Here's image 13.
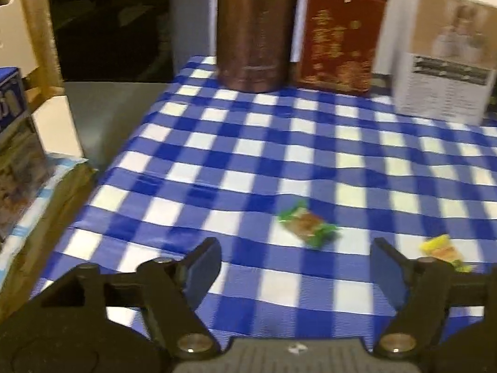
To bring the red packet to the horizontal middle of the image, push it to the left.
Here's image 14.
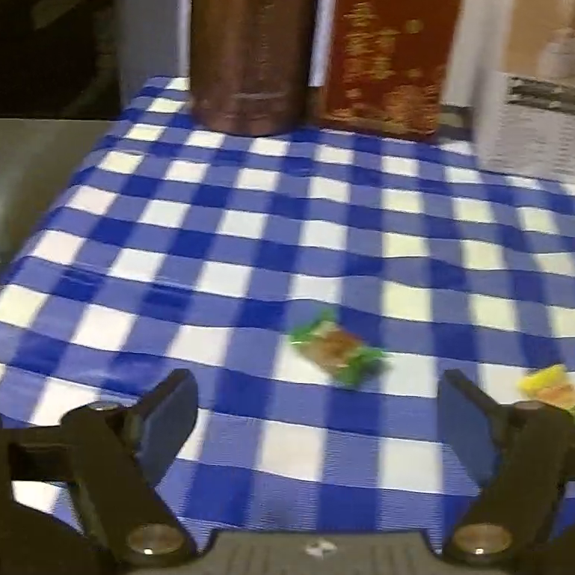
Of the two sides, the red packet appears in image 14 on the right.
